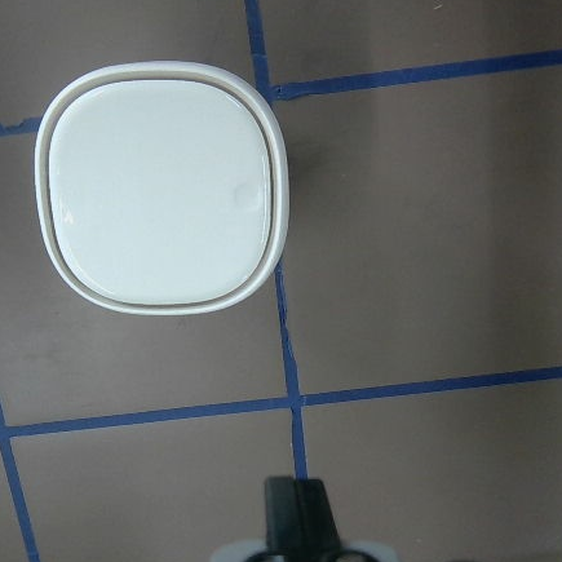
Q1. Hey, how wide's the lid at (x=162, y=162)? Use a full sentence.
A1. The real width of the lid at (x=162, y=162) is roughly 12.8 cm.

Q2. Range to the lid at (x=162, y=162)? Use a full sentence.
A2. Relative to the camera, the lid at (x=162, y=162) sits at a depth of 30.1 cm.

